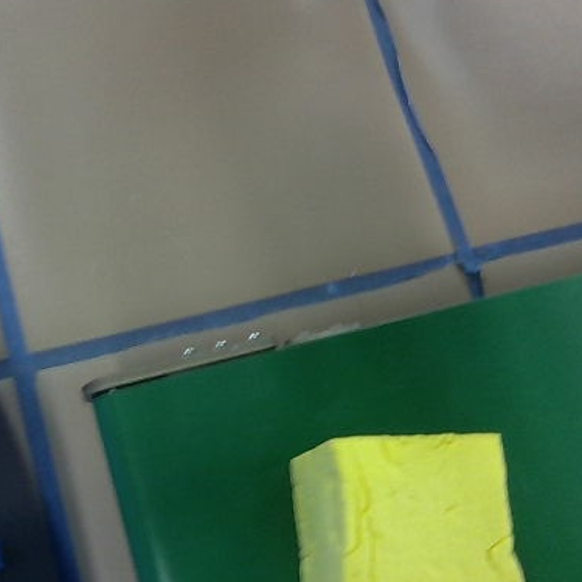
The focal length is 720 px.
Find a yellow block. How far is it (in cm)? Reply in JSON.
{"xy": [404, 522], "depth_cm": 22.9}
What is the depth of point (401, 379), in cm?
29.8
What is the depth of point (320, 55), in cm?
41.1
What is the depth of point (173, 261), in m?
0.37
